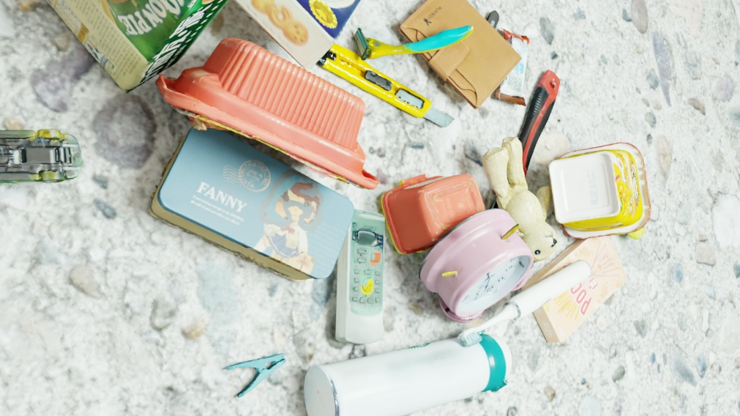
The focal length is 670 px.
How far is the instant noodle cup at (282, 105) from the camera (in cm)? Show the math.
Opposite edges: (156, 81), (365, 157)
Physical span across the line of sight: about 19.3 cm
Apparent span = sqrt((365 - 156)^2 + (157 - 81)^2) = 222 px
Depth = focal length * physical span / apparent span = 670 * 19.3 / 222 = 58.2 cm
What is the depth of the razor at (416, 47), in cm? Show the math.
Opposite edges: (354, 36), (471, 32)
Physical span across the line of sight: about 12.9 cm
Apparent span = sqrt((471 - 354)^2 + (36 - 32)^2) = 117 px
Depth = focal length * physical span / apparent span = 670 * 12.9 / 117 = 73.9 cm
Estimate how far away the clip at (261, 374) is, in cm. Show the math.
Opposite edges: (237, 396), (284, 354)
Physical span across the line of sight: about 5.8 cm
Apparent span = sqrt((284 - 237)^2 + (396 - 354)^2) = 63 px
Depth = focal length * physical span / apparent span = 670 * 5.8 / 63 = 61.7 cm
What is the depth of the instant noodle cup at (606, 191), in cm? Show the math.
Opposite edges: (550, 187), (647, 187)
Physical span across the line of sight: about 11.9 cm
Apparent span = 647 - 550 = 97 px
Depth = focal length * physical span / apparent span = 670 * 11.9 / 97 = 82.2 cm
